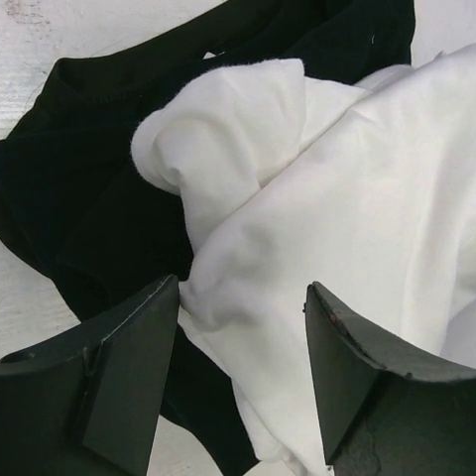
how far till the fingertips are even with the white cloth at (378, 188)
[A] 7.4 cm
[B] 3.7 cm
A

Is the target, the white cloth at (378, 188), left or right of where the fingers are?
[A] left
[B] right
B

